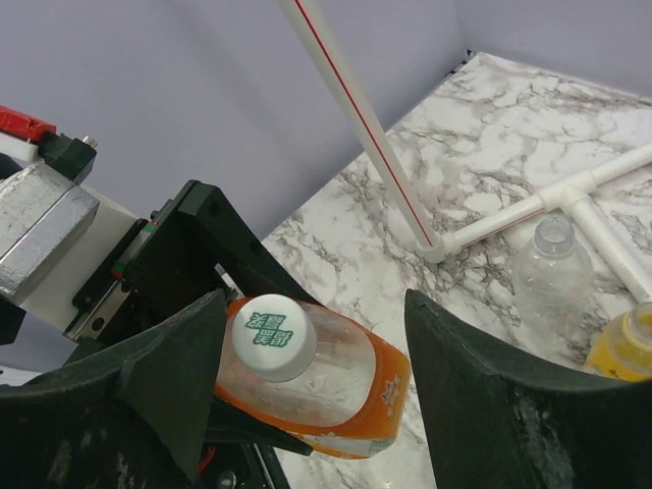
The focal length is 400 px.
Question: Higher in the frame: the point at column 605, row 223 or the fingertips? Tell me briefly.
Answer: In the frame, the point at column 605, row 223 appears higher than the fingertips.

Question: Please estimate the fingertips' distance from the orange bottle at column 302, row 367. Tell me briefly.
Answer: roughly 3.1 centimeters

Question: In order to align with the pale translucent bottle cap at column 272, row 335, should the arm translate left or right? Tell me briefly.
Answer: Left, judging by the image.

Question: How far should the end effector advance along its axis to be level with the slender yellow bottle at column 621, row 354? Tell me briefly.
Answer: Approximately 3.6 centimeters.

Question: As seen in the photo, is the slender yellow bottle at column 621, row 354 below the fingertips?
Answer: Yes.

